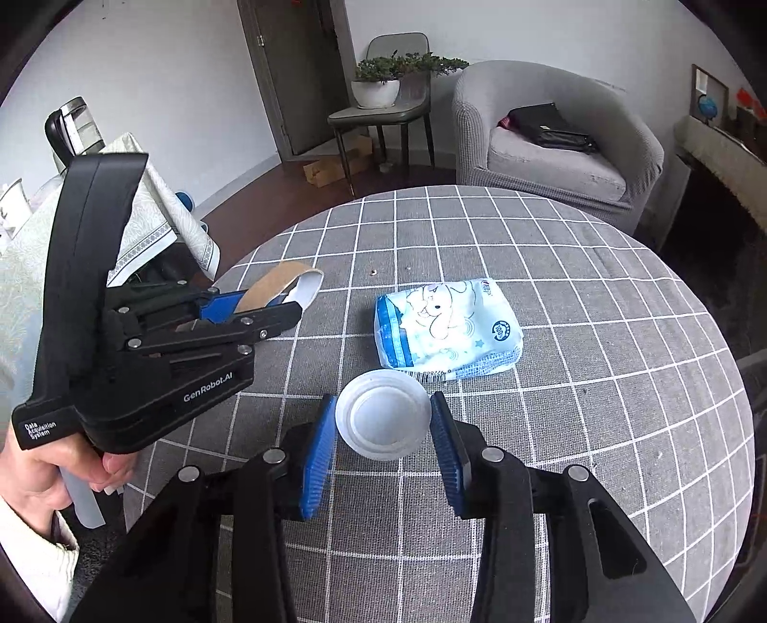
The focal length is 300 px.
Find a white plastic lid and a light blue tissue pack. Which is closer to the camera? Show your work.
White plastic lid: pixel (384, 407), depth ≈ 12.1 cm
Light blue tissue pack: pixel (459, 329), depth ≈ 15.5 cm
Depths: 12.1 < 15.5
Closer to the camera: white plastic lid
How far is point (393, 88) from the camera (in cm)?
100.2
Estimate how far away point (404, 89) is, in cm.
107.6
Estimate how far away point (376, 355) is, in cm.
16.8
